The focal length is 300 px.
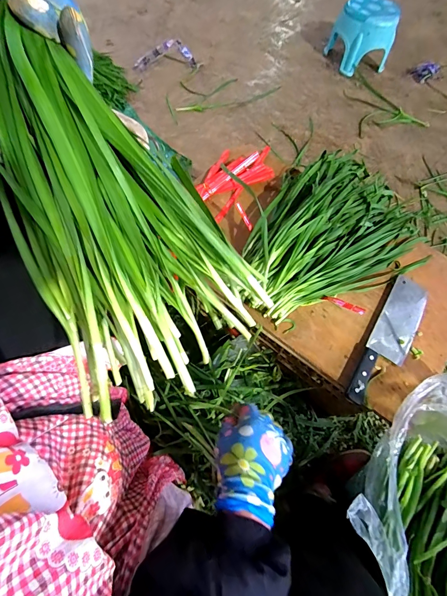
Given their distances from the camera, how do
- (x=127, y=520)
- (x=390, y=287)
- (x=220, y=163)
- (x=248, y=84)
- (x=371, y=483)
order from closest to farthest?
1. (x=127, y=520)
2. (x=371, y=483)
3. (x=390, y=287)
4. (x=220, y=163)
5. (x=248, y=84)

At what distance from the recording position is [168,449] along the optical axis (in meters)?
0.540

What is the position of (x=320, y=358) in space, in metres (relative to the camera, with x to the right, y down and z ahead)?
(0.168, 0.104, 0.521)

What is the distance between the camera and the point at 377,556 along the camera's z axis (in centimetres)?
36.2

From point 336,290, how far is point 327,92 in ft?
3.703

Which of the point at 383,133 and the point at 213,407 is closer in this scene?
the point at 213,407

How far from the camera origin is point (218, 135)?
1160 mm

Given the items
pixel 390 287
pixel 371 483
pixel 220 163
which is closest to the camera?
pixel 371 483

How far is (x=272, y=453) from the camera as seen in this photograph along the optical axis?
34.9 centimetres

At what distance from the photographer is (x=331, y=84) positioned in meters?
1.284

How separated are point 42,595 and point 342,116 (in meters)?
1.497

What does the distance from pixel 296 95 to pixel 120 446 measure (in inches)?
55.21

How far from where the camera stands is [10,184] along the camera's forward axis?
0.221 metres

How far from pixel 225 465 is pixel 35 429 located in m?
0.211

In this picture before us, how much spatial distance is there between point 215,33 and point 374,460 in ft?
5.857

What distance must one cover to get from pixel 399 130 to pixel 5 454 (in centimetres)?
150.1

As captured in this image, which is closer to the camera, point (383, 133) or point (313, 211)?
point (313, 211)

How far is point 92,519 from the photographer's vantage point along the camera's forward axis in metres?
0.312

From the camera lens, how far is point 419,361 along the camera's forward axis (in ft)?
1.708

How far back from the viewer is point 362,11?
1188 millimetres

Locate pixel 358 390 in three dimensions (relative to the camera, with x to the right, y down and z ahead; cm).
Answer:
(21.6, 14.8, 48.3)

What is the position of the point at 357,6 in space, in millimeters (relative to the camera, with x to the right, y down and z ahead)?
(536, -1163, 1204)

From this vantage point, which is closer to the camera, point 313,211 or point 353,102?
point 313,211
